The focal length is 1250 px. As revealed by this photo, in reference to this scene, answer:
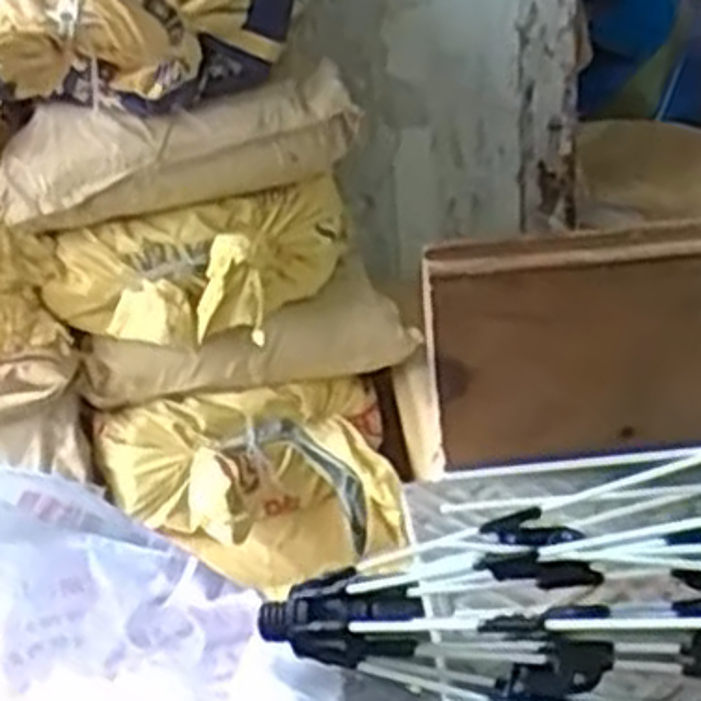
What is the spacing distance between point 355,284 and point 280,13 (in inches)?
15.41

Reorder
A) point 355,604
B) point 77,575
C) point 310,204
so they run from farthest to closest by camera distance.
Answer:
point 310,204 → point 77,575 → point 355,604

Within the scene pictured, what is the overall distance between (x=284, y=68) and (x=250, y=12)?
4.52 inches

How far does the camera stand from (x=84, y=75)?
1.489 metres

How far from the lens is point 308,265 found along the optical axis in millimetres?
1668

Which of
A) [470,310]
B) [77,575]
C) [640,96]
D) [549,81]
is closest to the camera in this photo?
[470,310]

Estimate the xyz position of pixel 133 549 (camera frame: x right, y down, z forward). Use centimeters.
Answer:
(-14.1, 12.9, 81.5)

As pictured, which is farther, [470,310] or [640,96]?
[640,96]

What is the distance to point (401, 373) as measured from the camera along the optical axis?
5.698 ft

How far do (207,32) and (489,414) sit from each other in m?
1.013

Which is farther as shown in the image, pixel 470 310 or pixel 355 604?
pixel 470 310

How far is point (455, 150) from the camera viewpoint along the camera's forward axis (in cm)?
217.0

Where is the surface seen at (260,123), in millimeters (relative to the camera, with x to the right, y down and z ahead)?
(-111, -277, 1513)

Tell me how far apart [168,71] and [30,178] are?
21.2cm

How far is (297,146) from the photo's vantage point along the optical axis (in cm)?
153.2

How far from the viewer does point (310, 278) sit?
1.670 m

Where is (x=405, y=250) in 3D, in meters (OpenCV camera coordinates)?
(0.098, -0.179, 2.232)

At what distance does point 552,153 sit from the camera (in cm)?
218.0

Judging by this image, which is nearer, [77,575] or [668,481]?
[668,481]

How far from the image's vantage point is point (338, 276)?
1702 millimetres

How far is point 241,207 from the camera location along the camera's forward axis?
63.19 inches

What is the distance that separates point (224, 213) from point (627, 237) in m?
1.163

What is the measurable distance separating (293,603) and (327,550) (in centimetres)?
128.5
